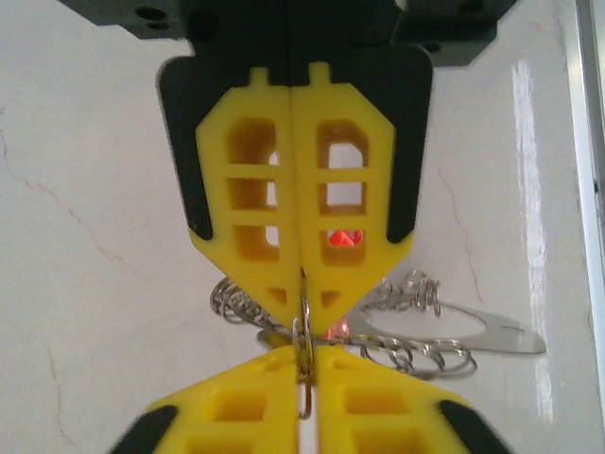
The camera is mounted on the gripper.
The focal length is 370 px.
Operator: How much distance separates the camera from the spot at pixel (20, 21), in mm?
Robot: 349 millimetres.
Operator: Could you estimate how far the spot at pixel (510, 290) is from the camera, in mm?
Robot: 247 millimetres.
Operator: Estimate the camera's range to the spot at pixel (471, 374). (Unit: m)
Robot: 0.249 metres.
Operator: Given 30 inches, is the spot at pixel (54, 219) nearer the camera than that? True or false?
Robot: True.
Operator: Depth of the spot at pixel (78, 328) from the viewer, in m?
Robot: 0.317 metres.
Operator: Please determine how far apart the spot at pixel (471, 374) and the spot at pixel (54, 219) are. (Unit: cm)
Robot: 36.1 centimetres.
